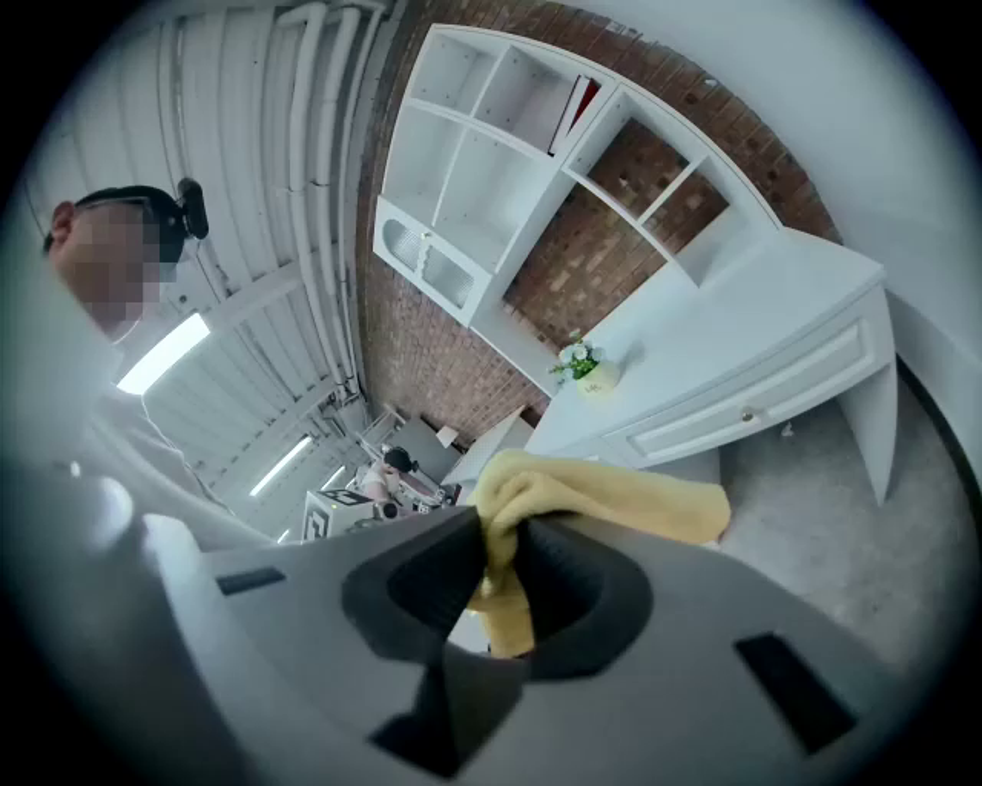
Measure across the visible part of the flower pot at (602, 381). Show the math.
True size ≈ 12.7 cm
Edge pixels: (581, 394), (617, 368)
Apparent size = √((617 - 581)² + (394 - 368)²) = 44 px
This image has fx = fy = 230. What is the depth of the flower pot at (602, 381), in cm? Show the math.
Depth = focal length × true size / apparent size = 230 × 12.7 / 44 = 66.4 cm
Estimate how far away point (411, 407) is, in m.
2.970
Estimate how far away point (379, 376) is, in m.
2.936
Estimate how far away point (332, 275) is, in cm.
151.3
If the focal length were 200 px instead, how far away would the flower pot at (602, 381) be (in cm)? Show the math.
Depth = focal length × true size / apparent size = 200 × 12.7 / 44 = 57.7 cm
